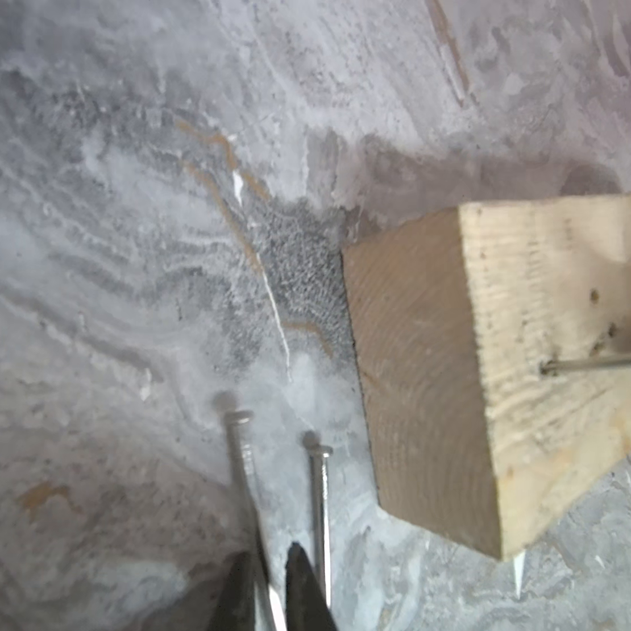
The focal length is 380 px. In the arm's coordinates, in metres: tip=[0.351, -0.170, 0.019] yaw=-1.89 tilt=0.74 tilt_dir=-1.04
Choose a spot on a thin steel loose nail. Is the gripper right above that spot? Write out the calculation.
Thin steel loose nail: pixel (244, 455)
Going straight down, the gripper lands at: (260, 555)
Offset right in the picture ≈ -0.005 m
Offset up in the picture ≈ 0.025 m
Picture right, in the arm's axes = (cos(yaw), sin(yaw)) = (cos(-1.89), sin(-1.89)) = (-0.314, -0.949)
Picture up, in the arm's axes = (-sin(yaw), cos(yaw)) = (0.949, -0.314)
Move = offset right × picture right + offset up × picture up = -0.005 × (-0.314, -0.949) + 0.025 × (0.949, -0.314) = (0.025, -0.003) m
New position = tip + move = (0.351, -0.170) + (0.025, -0.003) = (0.376, -0.173) m
Distance to move = √(0.025² + (-0.003)²) = 0.025 m
Lined up (within 0.02 m)? 0.025 ≥ 0.02, so no
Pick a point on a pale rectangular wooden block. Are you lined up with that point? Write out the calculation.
Pale rectangular wooden block: pixel (431, 383)
Going straight down, the gripper lands at: (260, 555)
Offset right in the picture ≈ 0.033 m
Offset up in the picture ≈ 0.041 m
Picture right, in the arm's axes = (cos(yaw), sin(yaw)) = (cos(-1.89), sin(-1.89)) = (-0.314, -0.949)
Picture up, in the arm's axes = (-sin(yaw), cos(yaw)) = (0.949, -0.314)
Move = offset right × picture right + offset up × picture up = 0.033 × (-0.314, -0.949) + 0.041 × (0.949, -0.314) = (0.029, -0.044) m
New position = tip + move = (0.351, -0.170) + (0.029, -0.044) = (0.380, -0.214) m
Distance to move = √(0.029² + (-0.044)²) = 0.053 m
Lined up (within 0.02 m)? 0.053 ≥ 0.02, so no
